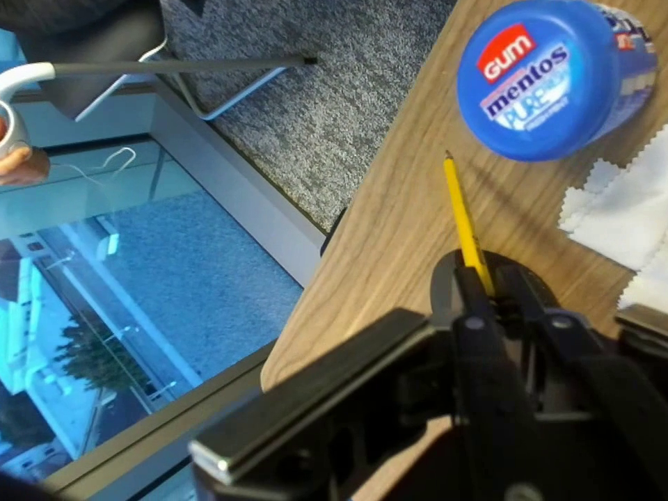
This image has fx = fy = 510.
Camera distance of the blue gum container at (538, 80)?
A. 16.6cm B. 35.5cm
A
